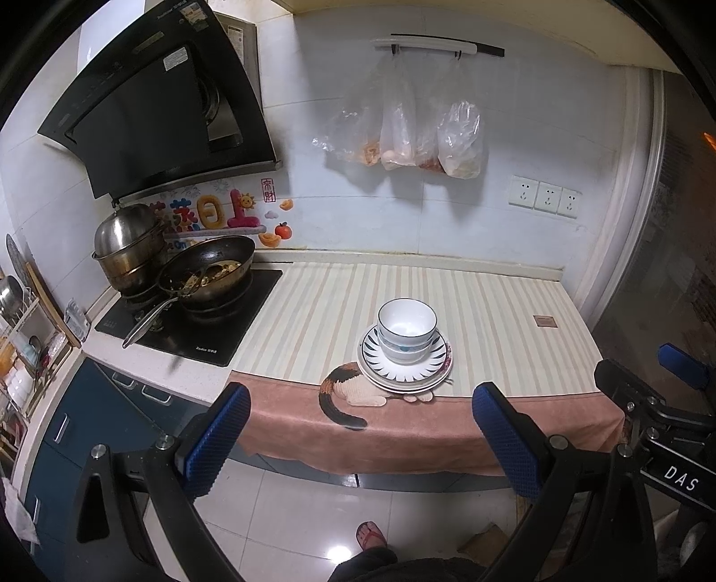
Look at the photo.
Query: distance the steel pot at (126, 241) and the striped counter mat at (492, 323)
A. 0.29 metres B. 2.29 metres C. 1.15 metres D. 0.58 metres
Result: C.
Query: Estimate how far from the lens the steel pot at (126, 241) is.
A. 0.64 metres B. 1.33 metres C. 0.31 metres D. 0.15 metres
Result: A.
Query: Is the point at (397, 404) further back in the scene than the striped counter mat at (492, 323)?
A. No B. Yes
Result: A.
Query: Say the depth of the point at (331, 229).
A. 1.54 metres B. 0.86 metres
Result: B.
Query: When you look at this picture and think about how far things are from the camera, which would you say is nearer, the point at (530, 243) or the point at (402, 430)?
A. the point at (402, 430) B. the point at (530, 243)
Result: A.
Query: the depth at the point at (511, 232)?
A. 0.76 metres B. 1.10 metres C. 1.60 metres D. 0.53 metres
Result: A.
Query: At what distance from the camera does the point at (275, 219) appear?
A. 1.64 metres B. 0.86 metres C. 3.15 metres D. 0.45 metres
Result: B.
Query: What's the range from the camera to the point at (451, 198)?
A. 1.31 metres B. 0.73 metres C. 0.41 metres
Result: B.
